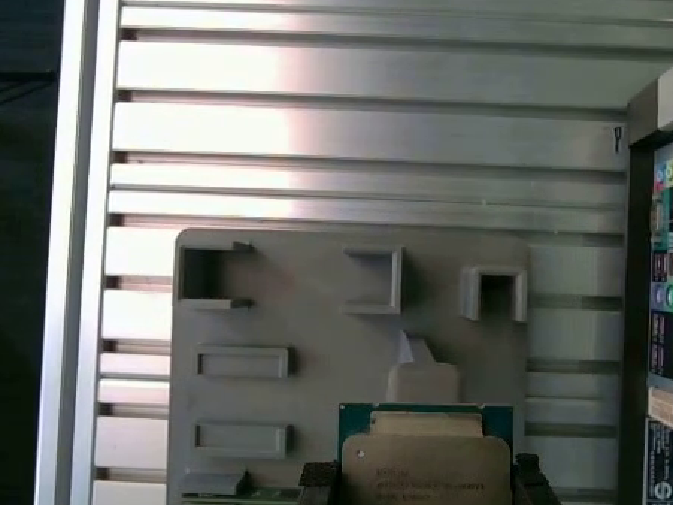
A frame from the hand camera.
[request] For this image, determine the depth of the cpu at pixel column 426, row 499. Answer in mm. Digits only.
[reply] 148
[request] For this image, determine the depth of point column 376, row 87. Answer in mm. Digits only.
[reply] 376
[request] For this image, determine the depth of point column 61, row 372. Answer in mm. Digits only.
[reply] 389
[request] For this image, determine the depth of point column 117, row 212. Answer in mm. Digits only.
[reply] 392
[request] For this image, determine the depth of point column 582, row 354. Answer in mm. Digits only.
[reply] 356
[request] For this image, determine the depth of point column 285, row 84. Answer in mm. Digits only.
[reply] 382
